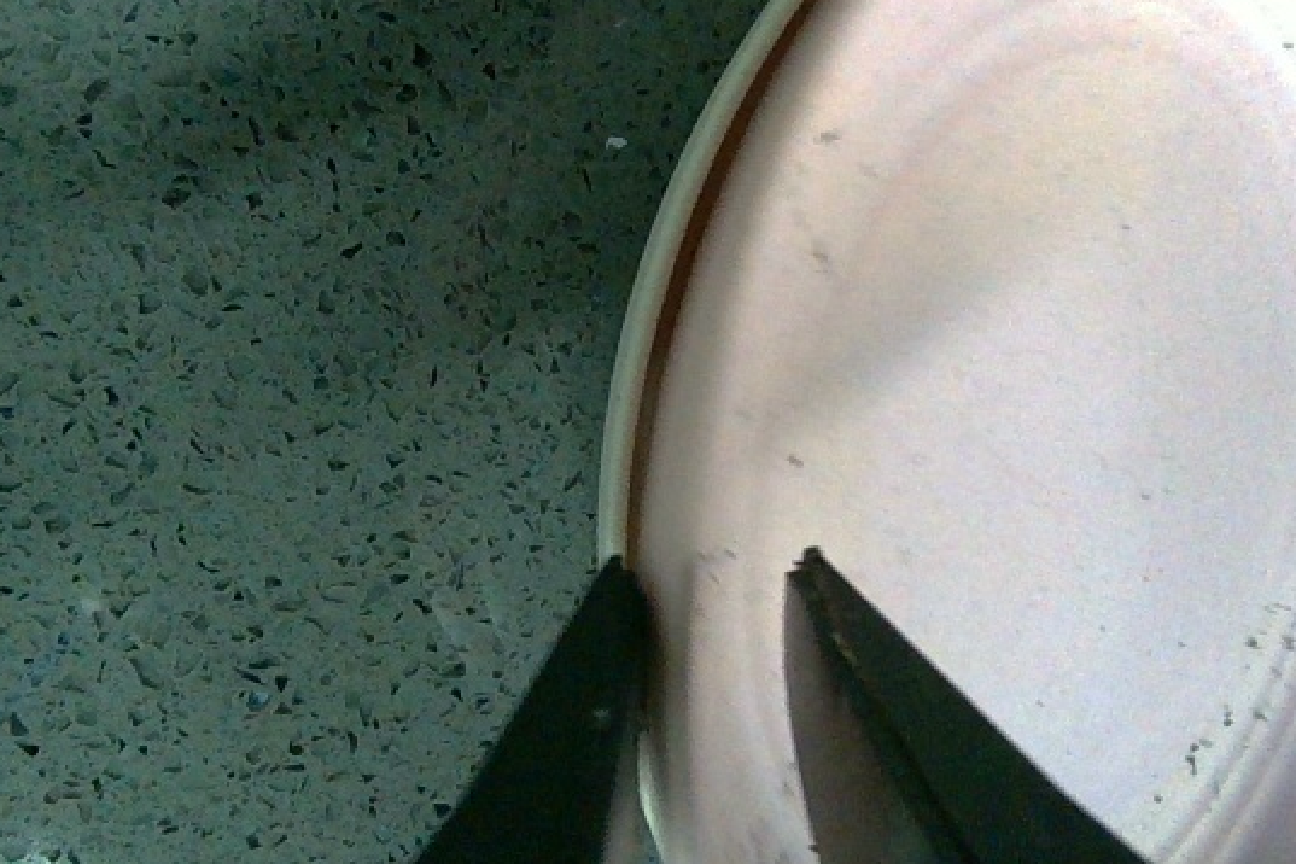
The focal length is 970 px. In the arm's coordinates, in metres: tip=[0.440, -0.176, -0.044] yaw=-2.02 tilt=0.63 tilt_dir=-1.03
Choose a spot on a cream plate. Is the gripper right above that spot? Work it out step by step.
Cream plate: pixel (1005, 314)
Where the gripper would land: (693, 586)
Gap right in the picture ≈ 0.059 m
Gap up in the picture ≈ 0.032 m
Picture right, in the arm's axes = (cos(yaw), sin(yaw)) = (cos(-2.02), sin(-2.02)) = (-0.434, -0.901)
Picture up, in the arm's axes = (-sin(yaw), cos(yaw)) = (0.901, -0.434)
Move = gap right × picture right + gap up × picture up = 0.059 × (-0.434, -0.901) + 0.032 × (0.901, -0.434) = (0.003, -0.067) m
Target = tip + move = (0.440, -0.176) + (0.003, -0.067) = (0.443, -0.243) m
Distance to move = √(0.003² + (-0.067)²) = 0.067 m
Lined up (within 0.02 m)? 0.067 ≥ 0.02, so no
